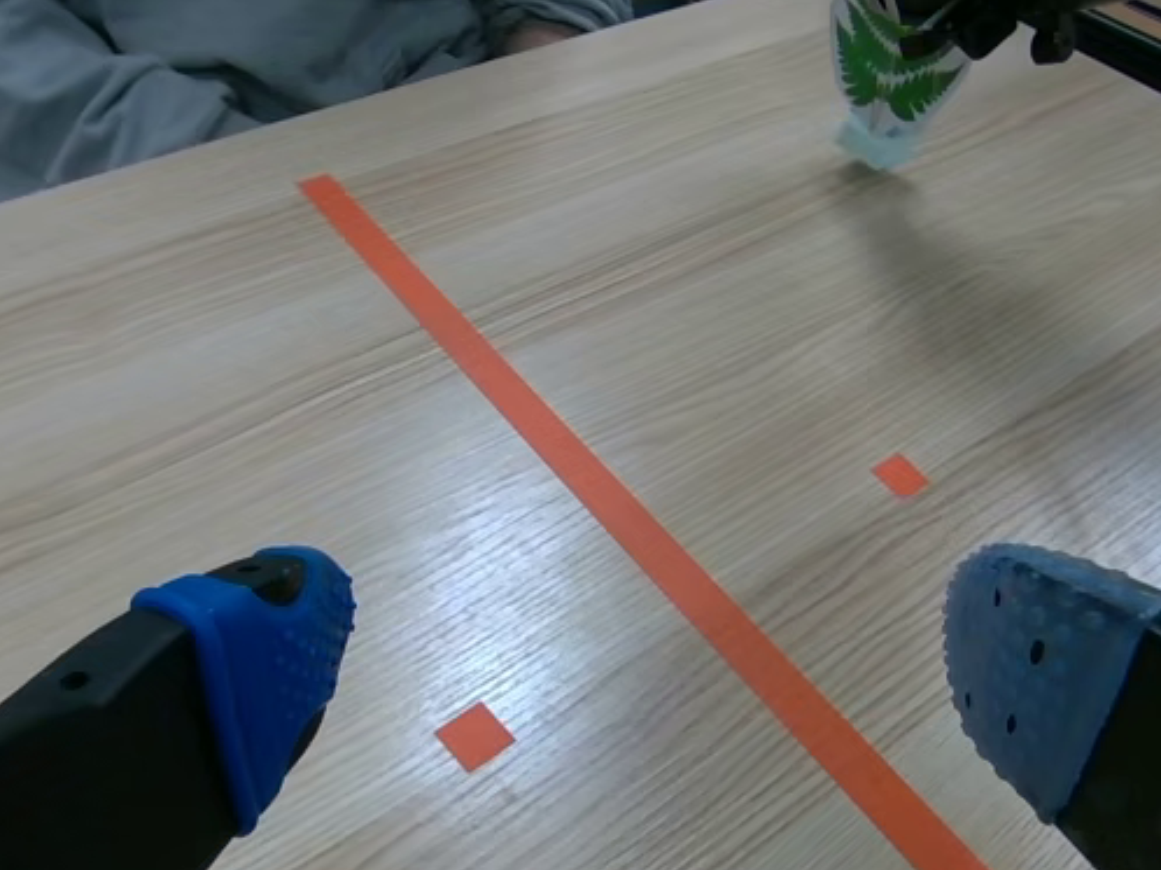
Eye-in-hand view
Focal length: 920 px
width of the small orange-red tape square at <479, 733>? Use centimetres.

Around 2.0 centimetres across.

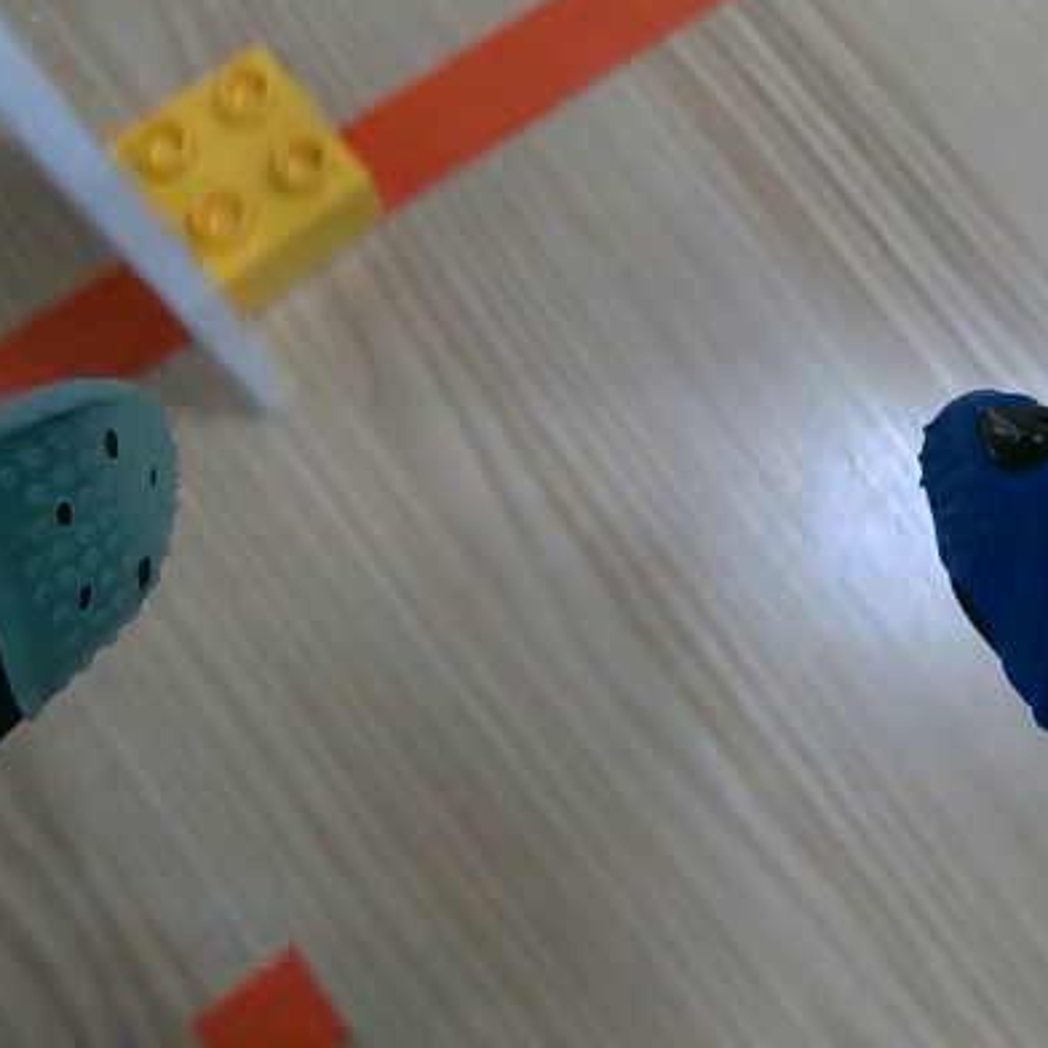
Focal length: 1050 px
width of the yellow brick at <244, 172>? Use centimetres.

Around 3.1 centimetres across.

